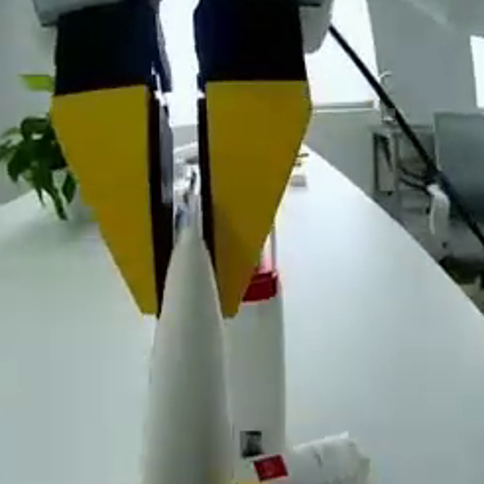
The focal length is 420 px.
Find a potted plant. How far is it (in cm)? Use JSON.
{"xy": [28, 150], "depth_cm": 82.9}
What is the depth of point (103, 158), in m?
0.08
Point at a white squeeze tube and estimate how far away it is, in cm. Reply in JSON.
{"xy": [185, 469], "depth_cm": 8.3}
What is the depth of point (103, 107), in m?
0.08
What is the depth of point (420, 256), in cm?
47.2
